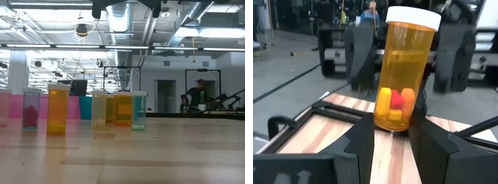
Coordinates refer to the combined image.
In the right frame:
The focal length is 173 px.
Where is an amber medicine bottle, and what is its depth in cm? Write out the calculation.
Position in the image: (404, 71)
Opposite edges: (391, 130), (415, 8)
Size in pixels = √((415 − 391)² + (130 − 8)²) = 124 px
Physical size ≈ 6.8 cm
Depth = focal length × physical size / size in pixels = 173 × 6.8 / 124 = 9.5 cm
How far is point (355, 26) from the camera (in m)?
0.166
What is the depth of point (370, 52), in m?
0.136
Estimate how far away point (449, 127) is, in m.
0.730
